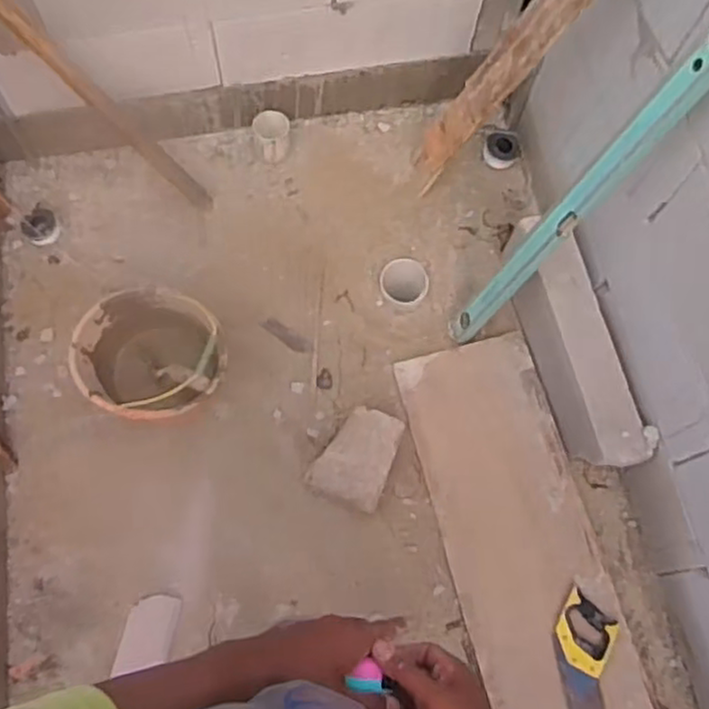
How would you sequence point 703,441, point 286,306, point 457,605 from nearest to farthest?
point 703,441
point 457,605
point 286,306

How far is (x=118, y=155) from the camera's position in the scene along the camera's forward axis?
192.6 centimetres

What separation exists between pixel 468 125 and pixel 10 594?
4.783ft

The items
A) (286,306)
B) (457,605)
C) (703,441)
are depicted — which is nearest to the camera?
(703,441)

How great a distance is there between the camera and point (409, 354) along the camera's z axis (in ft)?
5.806

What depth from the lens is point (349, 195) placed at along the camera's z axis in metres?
1.945

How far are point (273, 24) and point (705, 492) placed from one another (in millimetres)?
1363

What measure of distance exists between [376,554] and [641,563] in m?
0.584

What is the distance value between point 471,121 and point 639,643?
121.2 centimetres

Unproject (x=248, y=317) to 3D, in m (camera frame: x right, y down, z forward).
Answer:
(-0.263, -0.089, 1.779)

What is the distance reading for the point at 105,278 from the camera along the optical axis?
1.815 m

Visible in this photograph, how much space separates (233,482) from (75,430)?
399 mm

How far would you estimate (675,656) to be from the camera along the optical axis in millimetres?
1550

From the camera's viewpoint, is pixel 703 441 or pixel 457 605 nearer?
pixel 703 441

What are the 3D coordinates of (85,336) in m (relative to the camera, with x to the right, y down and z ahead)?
(-0.580, -0.037, 1.540)

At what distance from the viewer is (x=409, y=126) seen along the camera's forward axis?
201.5cm

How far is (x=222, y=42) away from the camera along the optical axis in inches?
66.72

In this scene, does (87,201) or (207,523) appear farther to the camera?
(87,201)

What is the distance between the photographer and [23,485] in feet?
5.307

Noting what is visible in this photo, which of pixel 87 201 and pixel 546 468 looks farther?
pixel 87 201

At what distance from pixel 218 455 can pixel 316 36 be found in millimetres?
1020

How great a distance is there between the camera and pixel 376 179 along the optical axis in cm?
196.9

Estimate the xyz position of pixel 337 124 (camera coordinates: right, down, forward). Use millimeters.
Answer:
(-48, -630, 2008)
